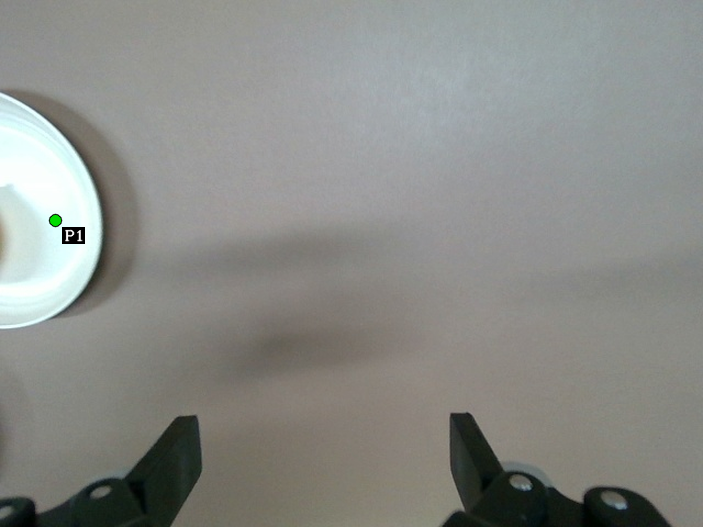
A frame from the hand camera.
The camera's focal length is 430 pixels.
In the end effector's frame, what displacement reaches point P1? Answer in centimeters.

23.8 cm to the left, then 7.5 cm up, then 20.1 cm forward.

